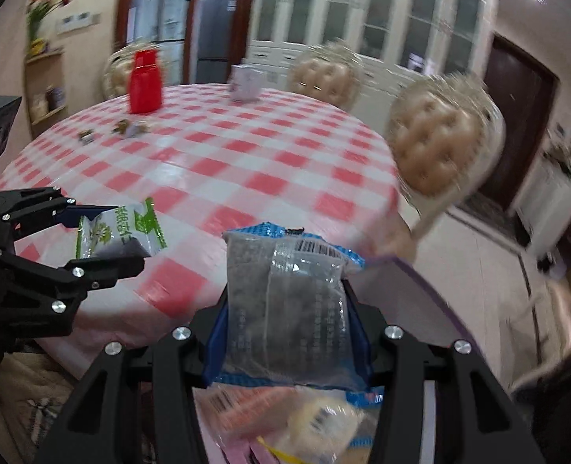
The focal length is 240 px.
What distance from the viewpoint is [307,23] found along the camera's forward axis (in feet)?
5.536

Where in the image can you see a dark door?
[522,125]

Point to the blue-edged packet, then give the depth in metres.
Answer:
[286,310], 0.087 metres

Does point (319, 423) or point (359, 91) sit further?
point (359, 91)

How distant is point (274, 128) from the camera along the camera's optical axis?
0.588 m

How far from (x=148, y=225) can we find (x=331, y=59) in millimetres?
1504

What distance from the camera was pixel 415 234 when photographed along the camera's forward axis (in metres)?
0.804

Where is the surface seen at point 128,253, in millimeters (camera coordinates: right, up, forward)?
(-100, -14, 131)

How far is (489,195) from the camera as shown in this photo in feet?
7.519

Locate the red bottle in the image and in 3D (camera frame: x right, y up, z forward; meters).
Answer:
(145, 82), at (-0.466, 0.490, 0.587)

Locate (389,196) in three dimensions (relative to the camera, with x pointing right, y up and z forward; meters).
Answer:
(0.188, 0.064, 0.405)

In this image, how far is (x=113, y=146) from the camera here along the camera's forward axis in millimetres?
448

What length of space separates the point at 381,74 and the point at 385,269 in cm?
210.7

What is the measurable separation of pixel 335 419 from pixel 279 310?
0.198 meters

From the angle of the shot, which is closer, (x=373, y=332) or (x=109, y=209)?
(x=373, y=332)

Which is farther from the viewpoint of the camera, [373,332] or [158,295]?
[158,295]

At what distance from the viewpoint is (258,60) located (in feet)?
7.054

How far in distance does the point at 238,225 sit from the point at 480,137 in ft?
2.503

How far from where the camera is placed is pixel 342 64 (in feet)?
3.739

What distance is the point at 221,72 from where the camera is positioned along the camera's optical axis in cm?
255.6

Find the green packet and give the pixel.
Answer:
[121, 232]
